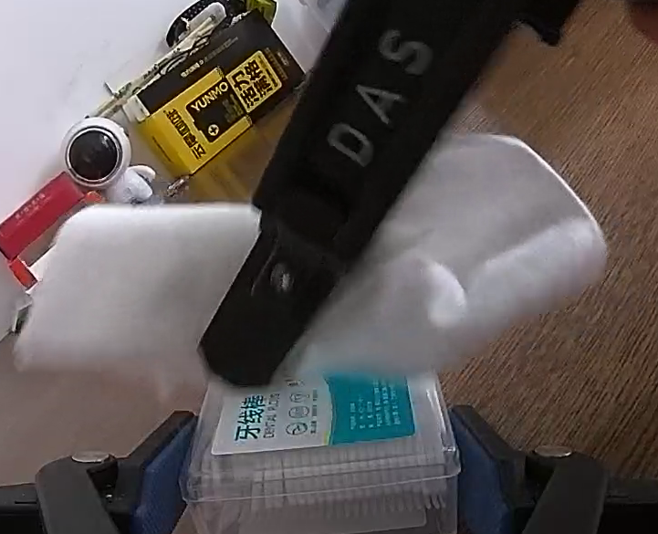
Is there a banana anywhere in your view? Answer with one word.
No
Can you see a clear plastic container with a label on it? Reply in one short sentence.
Yes, there is a clear plastic container with a label on it.
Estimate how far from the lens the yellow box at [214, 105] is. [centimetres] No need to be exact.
About 74 centimetres
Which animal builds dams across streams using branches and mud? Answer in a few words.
The beaver
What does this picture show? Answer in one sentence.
A black arm marked DAS and a soft white sheet are in front of a clear box of dental floss picks between two gripper jaws, with a yellow and black box and other small items in the background.
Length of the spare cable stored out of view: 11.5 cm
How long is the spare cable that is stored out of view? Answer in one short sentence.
The spare cable is 11.5 cm long.
